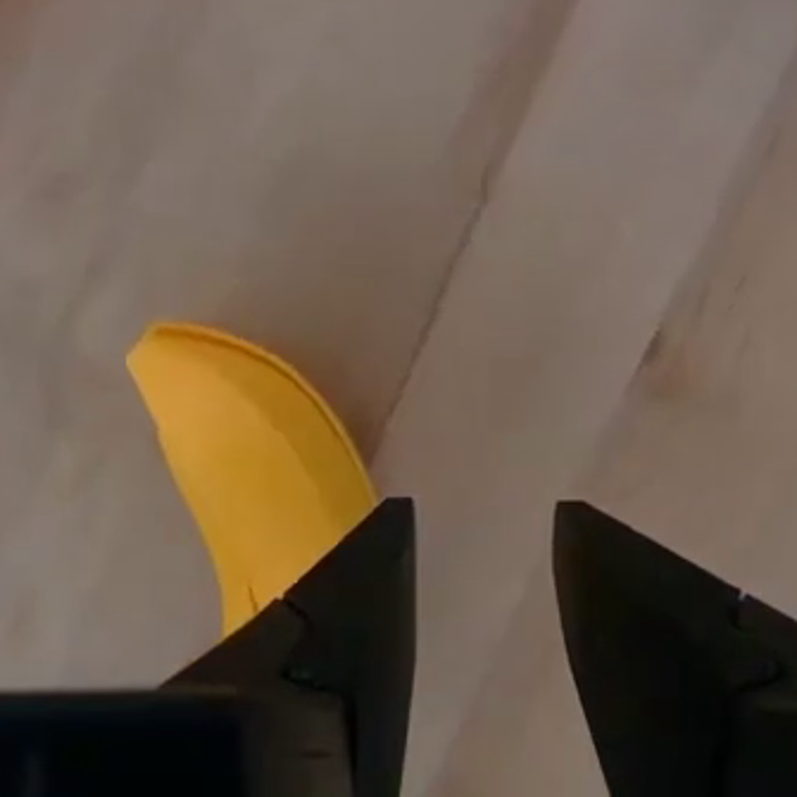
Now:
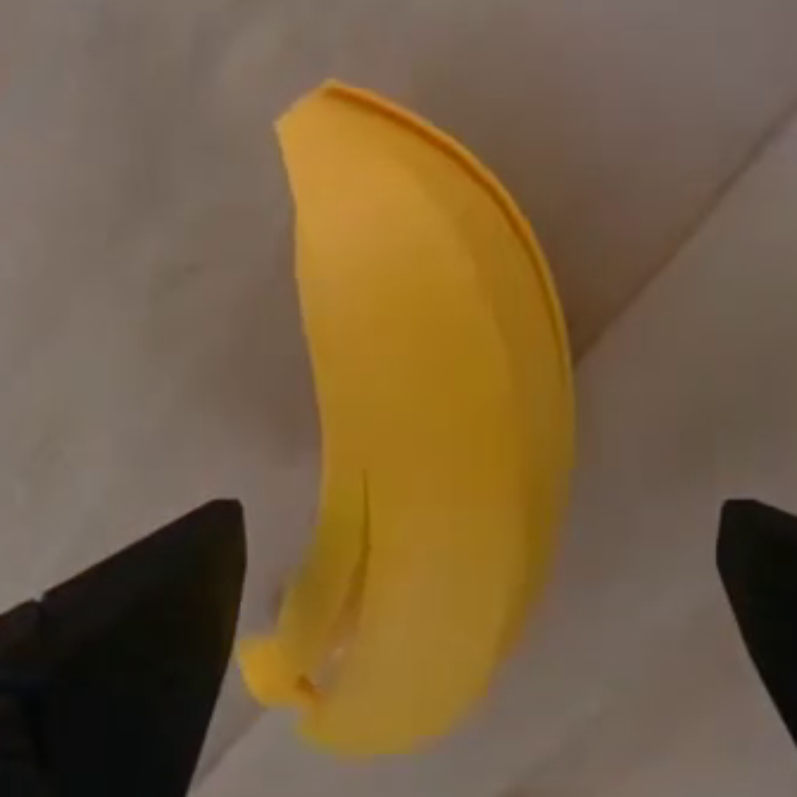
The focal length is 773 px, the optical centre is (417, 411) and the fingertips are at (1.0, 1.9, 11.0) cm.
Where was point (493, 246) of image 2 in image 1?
[293, 415]
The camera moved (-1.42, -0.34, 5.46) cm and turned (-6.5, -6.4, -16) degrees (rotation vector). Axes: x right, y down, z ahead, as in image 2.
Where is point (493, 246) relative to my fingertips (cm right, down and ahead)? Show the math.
Same point in image 1: (293, 415)
Lens distortion: small
Corrected for the turn = (293, 415) rotated by (6.5, 6.4, 16) degrees = (395, 306)
Disparity in x = 395 − 493 = -98 px
Pixels from centre = 395 − 417 = -22 px
Depth = (focal length × move right − pixels from centre × move ahead) ÷ disparity = (773 × (-1.42) − (-22) × 5.46) ÷ (-98) = (-1097.66 − (-120.12)) ÷ (-98) = -977.54 ÷ (-98) = 10.0 cm
Right of the camera = (x − centre x) × depth ÷ focal length = (493 − 417) × 10.0 ÷ 773 = 1.0 cm
Down from the camera = (y − centre y) × depth ÷ focal length = (246 − 411) × 10.0 ÷ 773 = -2.1 cm
From the fingertips = (right, down, depth) − fingertips = (1.0, -2.1, 10.0) − (1.0, 1.9, 11.0) = (0.0, -4.0, -1.0) cm
Between the fingers? no
